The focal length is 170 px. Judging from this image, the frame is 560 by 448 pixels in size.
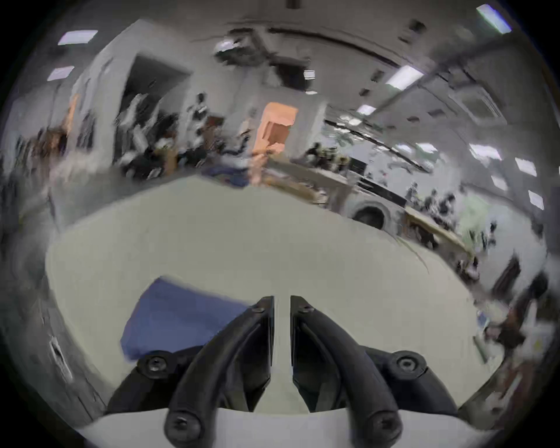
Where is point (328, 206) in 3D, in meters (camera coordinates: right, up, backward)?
(0.519, 0.189, -1.722)

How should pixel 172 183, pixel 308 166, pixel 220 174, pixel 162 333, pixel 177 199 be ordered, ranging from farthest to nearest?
pixel 308 166, pixel 220 174, pixel 172 183, pixel 177 199, pixel 162 333

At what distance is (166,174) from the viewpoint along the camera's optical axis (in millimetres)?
2340

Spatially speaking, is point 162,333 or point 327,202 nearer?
point 162,333

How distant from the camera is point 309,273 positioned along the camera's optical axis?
0.445 m

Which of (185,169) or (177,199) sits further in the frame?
(185,169)

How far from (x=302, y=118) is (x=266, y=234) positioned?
6.255 m

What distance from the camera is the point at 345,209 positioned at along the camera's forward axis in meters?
1.435

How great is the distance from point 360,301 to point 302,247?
0.255 meters

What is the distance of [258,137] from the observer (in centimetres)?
591.2

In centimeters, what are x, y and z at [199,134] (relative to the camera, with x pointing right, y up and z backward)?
(-172.9, 193.1, -297.2)

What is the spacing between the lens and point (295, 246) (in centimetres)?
54.3

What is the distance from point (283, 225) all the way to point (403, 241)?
92.1 cm

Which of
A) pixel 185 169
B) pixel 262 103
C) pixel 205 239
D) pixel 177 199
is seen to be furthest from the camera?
pixel 262 103

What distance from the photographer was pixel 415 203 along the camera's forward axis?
17.137ft

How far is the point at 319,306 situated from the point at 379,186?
1.321m

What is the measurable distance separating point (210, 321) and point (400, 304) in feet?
1.765

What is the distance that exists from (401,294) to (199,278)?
2.047 ft

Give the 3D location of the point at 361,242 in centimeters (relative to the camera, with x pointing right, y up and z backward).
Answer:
(39.2, -8.8, -74.2)

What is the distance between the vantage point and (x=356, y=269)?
524mm

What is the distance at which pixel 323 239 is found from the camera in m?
0.647

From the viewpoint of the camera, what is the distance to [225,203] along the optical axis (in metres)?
0.656

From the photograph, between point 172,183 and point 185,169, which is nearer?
point 172,183
